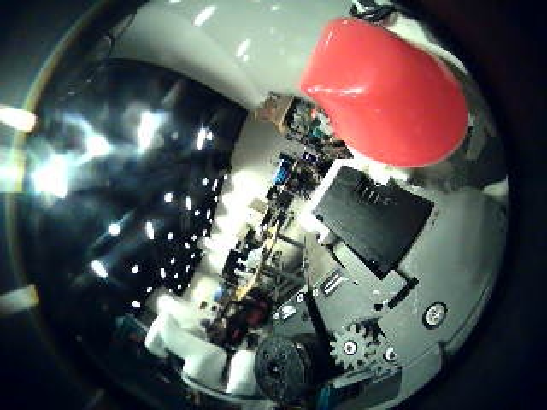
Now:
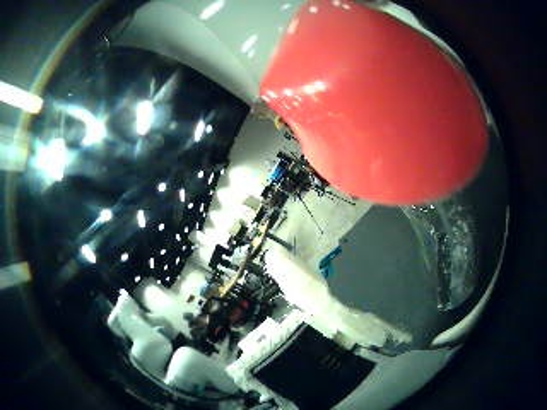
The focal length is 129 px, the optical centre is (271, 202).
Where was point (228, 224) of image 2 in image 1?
[234, 228]
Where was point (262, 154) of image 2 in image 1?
[264, 157]
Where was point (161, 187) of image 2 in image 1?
[167, 196]
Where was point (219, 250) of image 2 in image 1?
[233, 255]
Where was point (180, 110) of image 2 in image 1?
[180, 119]
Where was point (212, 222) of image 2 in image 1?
[219, 228]
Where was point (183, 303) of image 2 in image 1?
[196, 310]
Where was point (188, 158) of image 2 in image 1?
[192, 164]
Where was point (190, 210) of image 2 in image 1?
[197, 217]
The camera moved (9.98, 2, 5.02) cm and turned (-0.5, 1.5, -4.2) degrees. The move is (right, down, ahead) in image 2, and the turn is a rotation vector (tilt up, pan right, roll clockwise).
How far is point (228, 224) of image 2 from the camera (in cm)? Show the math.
Same point in image 1: (234, 228)
Lens distortion: small
With the camera's turn undone = (234, 228) rotated by (0.5, -1.5, 4.2) degrees = (229, 224)
Parallax in x = 229 - 228 = 1 px, too small to triangulate
Depth ≈ 678.2 cm
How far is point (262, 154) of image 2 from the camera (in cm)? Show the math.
Same point in image 1: (264, 157)
Lens distortion: small
With the camera's turn undone = (264, 157) rotated by (0.5, -1.5, 4.2) degrees = (264, 155)
Parallax in x = 264 - 262 = 2 px, too small to triangulate
Depth ≈ 565.6 cm
